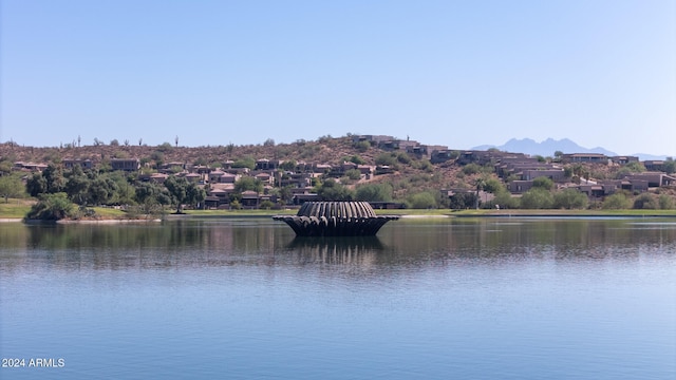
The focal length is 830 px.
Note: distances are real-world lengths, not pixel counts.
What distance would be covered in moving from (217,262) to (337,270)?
10.4m

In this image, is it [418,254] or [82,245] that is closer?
[418,254]

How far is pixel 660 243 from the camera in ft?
250

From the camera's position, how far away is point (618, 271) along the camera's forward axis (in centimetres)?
5234

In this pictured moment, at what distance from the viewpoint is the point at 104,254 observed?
65.4 m

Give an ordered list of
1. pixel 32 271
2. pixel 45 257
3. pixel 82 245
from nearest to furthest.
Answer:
pixel 32 271, pixel 45 257, pixel 82 245

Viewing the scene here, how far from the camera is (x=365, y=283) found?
46.1 m

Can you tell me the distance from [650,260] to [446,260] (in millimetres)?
14701

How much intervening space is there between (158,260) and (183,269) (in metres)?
7.28

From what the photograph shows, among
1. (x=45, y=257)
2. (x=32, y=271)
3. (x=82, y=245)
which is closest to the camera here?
(x=32, y=271)

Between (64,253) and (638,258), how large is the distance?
145ft

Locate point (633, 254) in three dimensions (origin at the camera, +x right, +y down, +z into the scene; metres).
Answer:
(22.65, 4.98, 63.69)

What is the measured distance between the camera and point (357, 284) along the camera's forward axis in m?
45.7

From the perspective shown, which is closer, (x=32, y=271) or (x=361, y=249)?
(x=32, y=271)

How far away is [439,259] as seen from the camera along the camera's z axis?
60.0 metres

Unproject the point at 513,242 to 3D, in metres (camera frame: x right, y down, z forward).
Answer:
(16.66, 4.95, 78.62)

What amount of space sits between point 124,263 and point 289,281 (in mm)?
16559

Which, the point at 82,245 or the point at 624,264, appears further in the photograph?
the point at 82,245

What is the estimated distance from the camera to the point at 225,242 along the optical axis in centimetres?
7975

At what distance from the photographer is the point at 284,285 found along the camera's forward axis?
45344mm

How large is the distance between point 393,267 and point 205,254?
17.7 meters

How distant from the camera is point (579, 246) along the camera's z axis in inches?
2867

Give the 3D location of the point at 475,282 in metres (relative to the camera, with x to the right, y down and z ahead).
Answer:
(7.69, 5.16, 46.31)
